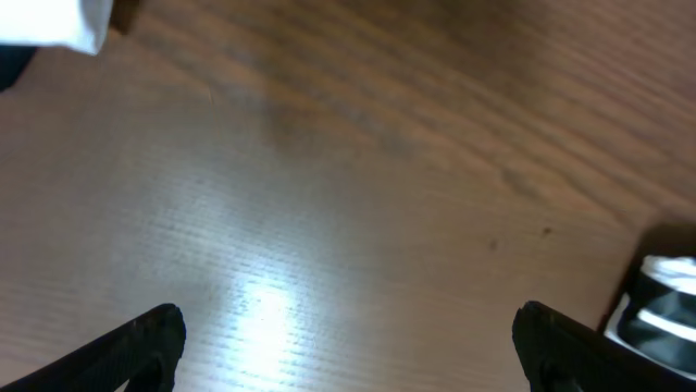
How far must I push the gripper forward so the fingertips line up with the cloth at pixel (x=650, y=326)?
approximately 10.3 cm
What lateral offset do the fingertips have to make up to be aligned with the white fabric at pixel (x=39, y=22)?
left: 11.8 cm
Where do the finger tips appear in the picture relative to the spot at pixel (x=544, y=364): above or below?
above
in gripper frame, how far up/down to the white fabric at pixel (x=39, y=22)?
up: 7.3 cm
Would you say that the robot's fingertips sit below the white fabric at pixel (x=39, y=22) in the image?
yes
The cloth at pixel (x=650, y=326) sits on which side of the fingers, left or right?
right
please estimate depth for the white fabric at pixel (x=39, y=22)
approximately 13.4 cm
